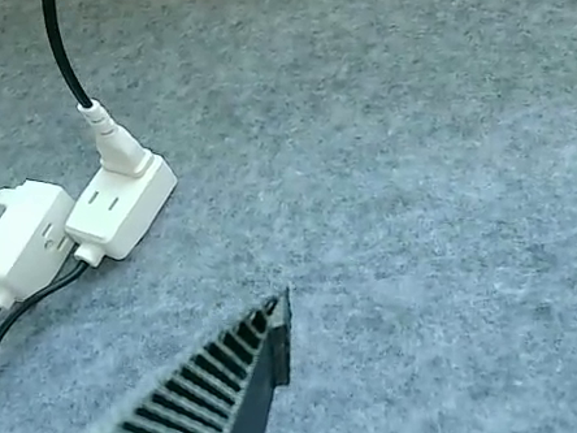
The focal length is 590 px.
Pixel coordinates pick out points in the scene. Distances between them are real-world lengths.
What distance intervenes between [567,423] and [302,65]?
0.21 meters

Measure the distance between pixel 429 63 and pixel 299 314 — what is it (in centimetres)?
14.5

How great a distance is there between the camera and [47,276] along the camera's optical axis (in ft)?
0.87

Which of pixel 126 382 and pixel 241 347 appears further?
pixel 126 382

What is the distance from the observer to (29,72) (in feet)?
1.20

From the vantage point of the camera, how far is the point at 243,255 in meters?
0.25

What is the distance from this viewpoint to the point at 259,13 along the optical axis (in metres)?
0.34

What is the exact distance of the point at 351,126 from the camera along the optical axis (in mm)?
279

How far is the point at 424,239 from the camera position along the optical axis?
23.6 cm

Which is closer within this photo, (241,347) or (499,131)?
(241,347)

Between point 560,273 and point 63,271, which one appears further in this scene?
point 63,271

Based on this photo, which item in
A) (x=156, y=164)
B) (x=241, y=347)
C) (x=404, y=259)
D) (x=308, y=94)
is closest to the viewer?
(x=241, y=347)

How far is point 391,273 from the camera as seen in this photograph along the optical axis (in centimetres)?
23.1

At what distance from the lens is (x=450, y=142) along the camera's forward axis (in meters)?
0.26

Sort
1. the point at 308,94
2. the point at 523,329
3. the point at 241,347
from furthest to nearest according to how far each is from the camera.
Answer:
the point at 308,94
the point at 523,329
the point at 241,347

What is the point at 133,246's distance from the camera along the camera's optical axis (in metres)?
0.27

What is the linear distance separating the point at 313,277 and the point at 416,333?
1.87 inches

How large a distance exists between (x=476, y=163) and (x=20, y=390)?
0.21m

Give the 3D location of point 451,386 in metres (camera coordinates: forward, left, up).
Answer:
(0.201, -0.057, -0.059)

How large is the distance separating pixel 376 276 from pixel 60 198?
0.14 metres

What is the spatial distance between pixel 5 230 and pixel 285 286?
0.400ft

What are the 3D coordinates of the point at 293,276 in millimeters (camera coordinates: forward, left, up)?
(241, -2, -25)

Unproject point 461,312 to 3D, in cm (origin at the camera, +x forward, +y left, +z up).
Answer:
(21.5, -6.4, -3.6)
